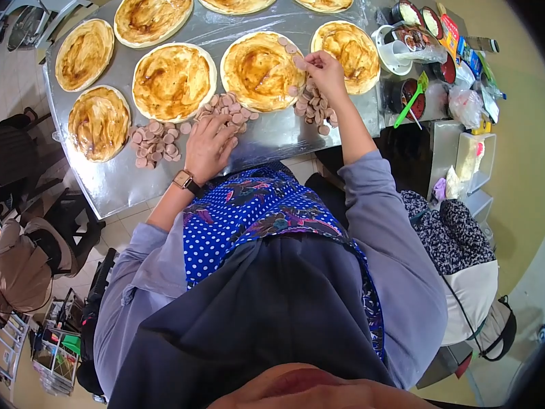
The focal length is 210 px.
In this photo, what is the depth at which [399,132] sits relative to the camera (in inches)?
45.22

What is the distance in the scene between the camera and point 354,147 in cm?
37.5

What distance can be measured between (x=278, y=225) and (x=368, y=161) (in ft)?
0.818

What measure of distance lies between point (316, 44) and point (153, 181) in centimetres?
54.7

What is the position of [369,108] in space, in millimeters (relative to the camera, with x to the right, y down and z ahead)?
(289, -278, 519)

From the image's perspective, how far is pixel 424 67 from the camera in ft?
1.705

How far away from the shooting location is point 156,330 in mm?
123

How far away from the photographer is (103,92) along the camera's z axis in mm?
329

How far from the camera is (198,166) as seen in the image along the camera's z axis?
1.199 feet

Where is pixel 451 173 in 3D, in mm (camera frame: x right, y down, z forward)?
(884, -146, 734)

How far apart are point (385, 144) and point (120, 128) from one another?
146.9 cm

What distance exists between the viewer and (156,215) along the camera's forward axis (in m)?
0.351

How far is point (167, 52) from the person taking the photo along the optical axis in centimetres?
33.6

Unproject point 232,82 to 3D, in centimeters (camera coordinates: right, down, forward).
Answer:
(-8.7, -27.8, 41.0)

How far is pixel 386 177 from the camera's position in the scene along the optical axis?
350 millimetres

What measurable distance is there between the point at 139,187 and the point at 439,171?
1.174 meters

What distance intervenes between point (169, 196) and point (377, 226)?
0.364m
